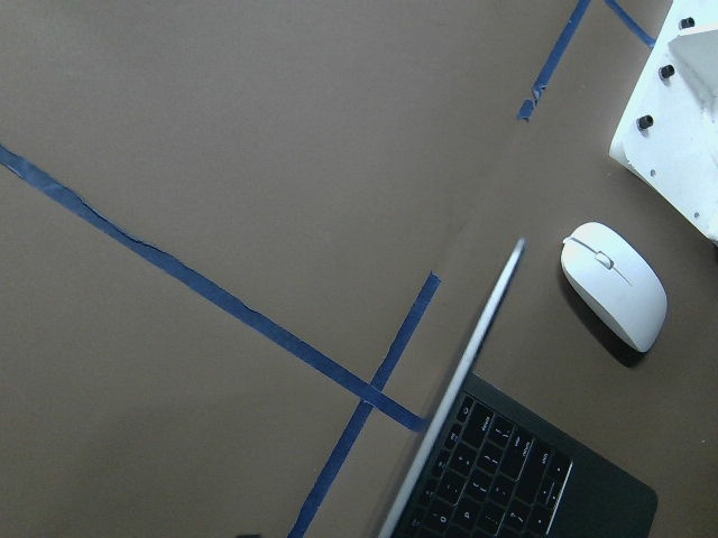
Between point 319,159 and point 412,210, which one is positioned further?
point 412,210

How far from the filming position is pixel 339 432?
0.317 meters

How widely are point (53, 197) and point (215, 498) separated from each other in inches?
7.21

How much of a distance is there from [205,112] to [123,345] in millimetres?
141

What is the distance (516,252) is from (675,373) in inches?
7.19

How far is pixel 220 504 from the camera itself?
287 millimetres

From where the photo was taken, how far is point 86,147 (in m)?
0.282

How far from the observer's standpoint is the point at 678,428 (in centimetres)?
42.4

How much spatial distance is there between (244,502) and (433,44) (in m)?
0.327

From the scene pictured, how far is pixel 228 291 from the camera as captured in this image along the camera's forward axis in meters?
0.302

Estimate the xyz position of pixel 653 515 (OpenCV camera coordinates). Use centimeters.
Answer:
(22.5, 18.6, 39.7)

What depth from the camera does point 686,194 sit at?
0.445m

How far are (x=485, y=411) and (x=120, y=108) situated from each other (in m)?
0.290

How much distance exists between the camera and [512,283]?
378mm

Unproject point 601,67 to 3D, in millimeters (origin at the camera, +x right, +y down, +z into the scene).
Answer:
(204, -172, 439)

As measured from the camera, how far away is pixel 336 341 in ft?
1.058

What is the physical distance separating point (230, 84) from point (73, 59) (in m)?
0.084

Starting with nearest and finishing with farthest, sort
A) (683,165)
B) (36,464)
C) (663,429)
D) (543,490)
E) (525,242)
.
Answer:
(36,464), (543,490), (525,242), (663,429), (683,165)

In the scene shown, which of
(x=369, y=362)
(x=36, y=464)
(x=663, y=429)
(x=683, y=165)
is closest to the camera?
(x=36, y=464)

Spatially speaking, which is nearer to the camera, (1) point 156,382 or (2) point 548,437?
(1) point 156,382

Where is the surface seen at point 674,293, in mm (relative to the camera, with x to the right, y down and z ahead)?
(266, 18, 440)

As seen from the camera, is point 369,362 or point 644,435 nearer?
point 369,362

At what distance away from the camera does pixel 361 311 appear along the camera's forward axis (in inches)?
13.04
